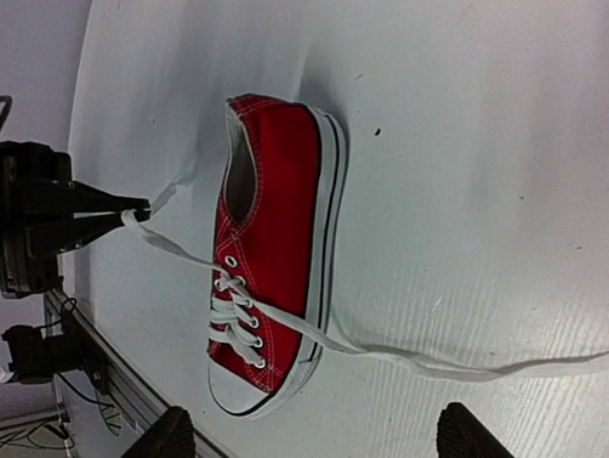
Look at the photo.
pixel (556, 174) or the shoe in front = pixel (556, 174)
more distant of pixel (357, 331) / pixel (37, 67) = pixel (37, 67)
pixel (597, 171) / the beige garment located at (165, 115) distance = not in view
